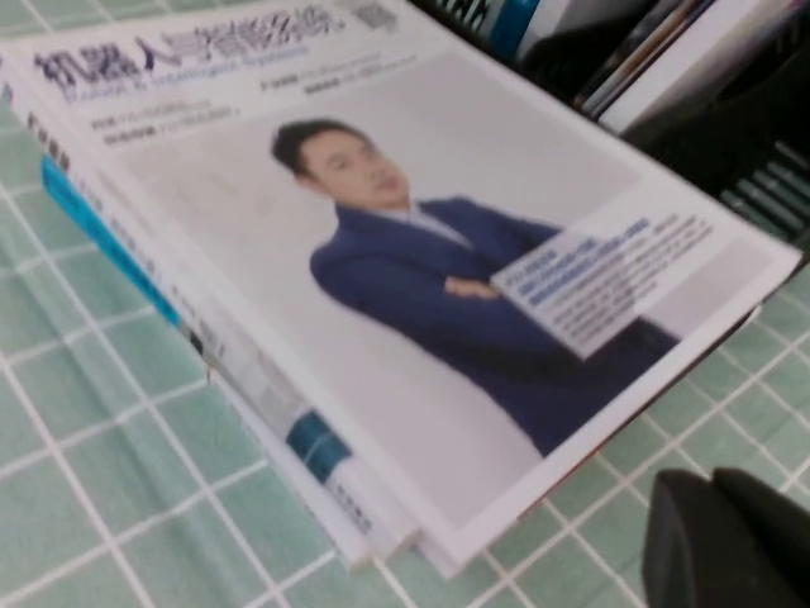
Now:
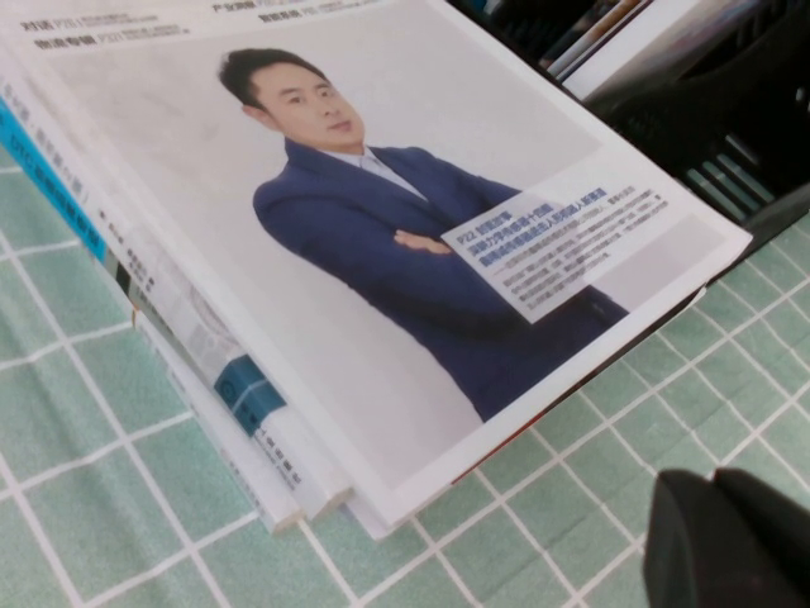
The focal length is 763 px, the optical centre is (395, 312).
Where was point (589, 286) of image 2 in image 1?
[639, 317]
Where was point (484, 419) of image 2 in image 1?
[544, 454]
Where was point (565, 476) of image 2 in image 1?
[633, 500]
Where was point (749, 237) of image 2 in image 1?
[799, 255]
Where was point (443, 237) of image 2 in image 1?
[492, 280]
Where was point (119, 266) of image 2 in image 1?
[193, 334]
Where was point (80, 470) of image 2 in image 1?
[168, 522]
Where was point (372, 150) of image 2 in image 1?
[418, 203]
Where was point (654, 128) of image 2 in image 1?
[696, 149]
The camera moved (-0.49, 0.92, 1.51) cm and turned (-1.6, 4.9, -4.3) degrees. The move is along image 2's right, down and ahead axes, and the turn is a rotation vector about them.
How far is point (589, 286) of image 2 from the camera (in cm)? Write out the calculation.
Match in image 1: (639, 317)
Lens distortion: small
Corrected for the turn = (639, 317) rotated by (1.6, -4.9, 4.3) degrees = (569, 311)
Shift in y = 311 - 286 = 25 px
Pixels from centre = 311 - 312 = -1 px
Depth = (focal length × move down - pixels from centre × move ahead) / shift = (763 × 0.92 - (-1) × 1.51) / 25 = (701.96 - (-1.51)) / 25 = 703.47 / 25 = 28.1 cm
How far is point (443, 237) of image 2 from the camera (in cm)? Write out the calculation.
Match in image 1: (492, 280)
Lens distortion: small
Corrected for the turn = (492, 280) rotated by (1.6, -4.9, 4.3) degrees = (429, 264)
Shift in y = 264 - 237 = 27 px
Pixels from centre = 264 - 312 = -48 px
Depth = (focal length × move down - pixels from centre × move ahead) / shift = (763 × 0.92 - (-48) × 1.51) / 27 = (701.96 - (-72.48)) / 27 = 774.44 / 27 = 28.7 cm
